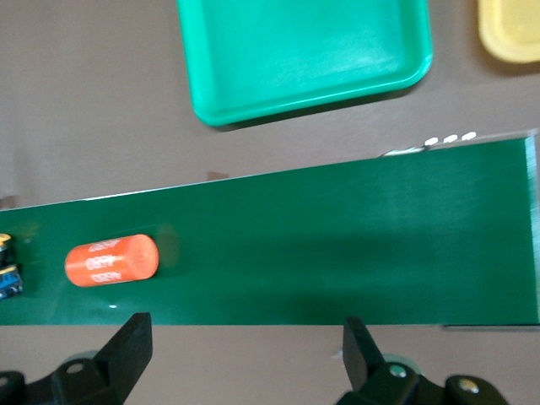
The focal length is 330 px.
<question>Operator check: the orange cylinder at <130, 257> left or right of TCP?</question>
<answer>left</answer>
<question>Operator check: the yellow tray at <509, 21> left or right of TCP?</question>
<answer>right</answer>
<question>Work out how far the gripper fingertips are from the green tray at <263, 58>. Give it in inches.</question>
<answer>about 12.0 inches</answer>
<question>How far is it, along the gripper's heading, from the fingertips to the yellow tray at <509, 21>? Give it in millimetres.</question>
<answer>about 160 millimetres</answer>
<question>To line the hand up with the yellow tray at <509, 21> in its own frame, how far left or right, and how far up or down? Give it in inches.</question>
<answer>right: 9.1 inches, up: 8.3 inches</answer>
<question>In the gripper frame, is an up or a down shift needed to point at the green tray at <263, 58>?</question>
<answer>up</answer>
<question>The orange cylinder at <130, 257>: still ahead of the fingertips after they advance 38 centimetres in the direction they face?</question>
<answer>no</answer>
